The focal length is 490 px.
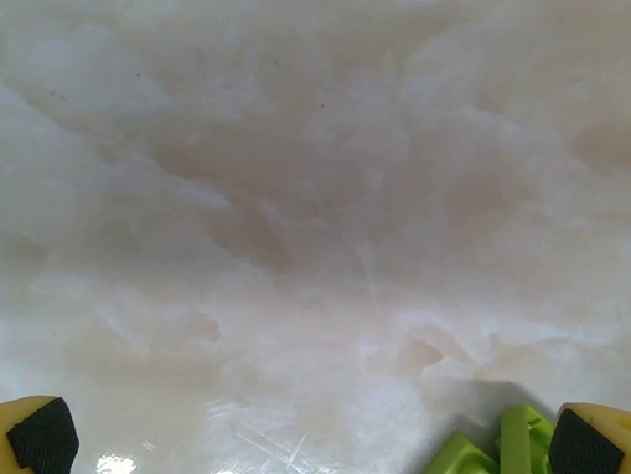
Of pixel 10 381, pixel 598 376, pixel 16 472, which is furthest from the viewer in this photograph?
pixel 598 376

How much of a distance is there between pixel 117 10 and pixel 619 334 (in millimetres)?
184

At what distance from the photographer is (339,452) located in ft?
0.49

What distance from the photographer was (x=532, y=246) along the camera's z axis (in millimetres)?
155

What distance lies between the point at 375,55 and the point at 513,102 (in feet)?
0.15

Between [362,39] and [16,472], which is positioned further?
[362,39]

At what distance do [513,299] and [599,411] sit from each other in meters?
0.07

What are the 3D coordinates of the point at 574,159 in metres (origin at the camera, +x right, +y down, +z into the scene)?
(0.082, -0.024, 0.155)

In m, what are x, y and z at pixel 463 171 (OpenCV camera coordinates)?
(0.045, -0.020, 0.151)

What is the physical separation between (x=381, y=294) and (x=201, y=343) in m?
0.06

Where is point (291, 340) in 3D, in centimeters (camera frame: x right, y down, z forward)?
(-0.7, 3.1, 14.7)

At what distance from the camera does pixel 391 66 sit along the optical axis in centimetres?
14.8

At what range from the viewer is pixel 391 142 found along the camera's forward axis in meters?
0.15

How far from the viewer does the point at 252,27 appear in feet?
0.47

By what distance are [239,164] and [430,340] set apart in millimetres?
79

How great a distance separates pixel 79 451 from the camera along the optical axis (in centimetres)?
14.1

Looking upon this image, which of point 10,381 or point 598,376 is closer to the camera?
point 10,381

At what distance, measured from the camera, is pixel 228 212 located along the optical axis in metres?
0.14

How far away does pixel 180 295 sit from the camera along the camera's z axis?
14.3 centimetres

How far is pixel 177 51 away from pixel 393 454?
0.14 m

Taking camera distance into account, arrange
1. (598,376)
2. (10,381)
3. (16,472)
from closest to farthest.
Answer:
(16,472) → (10,381) → (598,376)

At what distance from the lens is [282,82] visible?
5.68 inches
